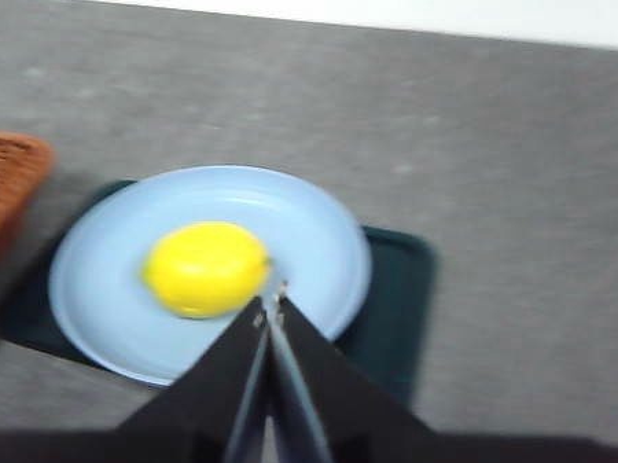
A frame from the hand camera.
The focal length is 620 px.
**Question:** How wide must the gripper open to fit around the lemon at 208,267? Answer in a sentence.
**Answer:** The real width of the lemon at 208,267 is roughly 0.072 meters.

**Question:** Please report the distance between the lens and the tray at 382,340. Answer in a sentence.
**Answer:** In camera coordinates, the tray at 382,340 has a depth of 0.383 meters.

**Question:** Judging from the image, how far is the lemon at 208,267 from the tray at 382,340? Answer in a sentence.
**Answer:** The actual distance between the lemon at 208,267 and the tray at 382,340 is close to 0.118 meters.

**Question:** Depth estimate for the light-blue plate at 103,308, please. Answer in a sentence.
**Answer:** The photo places the light-blue plate at 103,308 at a depth of 0.392 meters.

